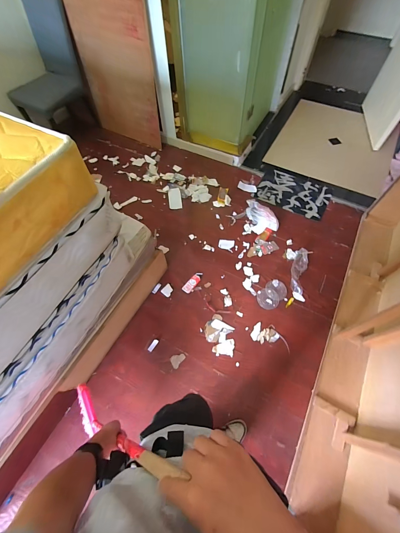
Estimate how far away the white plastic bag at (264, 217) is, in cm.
176.7
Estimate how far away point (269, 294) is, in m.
1.489
